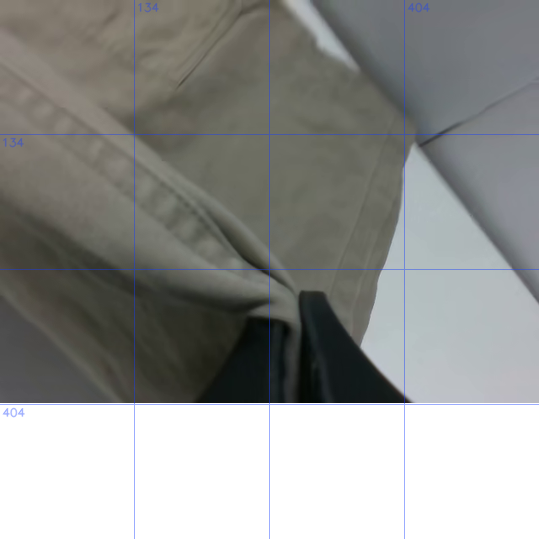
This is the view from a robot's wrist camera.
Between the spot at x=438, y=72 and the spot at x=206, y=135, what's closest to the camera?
The spot at x=206, y=135.
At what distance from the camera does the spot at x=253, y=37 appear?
About 37.4cm.
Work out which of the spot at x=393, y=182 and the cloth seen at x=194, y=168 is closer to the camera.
The cloth seen at x=194, y=168.
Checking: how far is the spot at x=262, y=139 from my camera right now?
About 35.0cm.
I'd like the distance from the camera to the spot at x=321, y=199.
About 36.1cm.
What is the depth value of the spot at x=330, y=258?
About 34.9cm.
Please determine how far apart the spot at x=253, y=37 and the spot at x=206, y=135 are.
About 9.5cm.
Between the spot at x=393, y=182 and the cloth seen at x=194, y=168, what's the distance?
About 16.8cm.
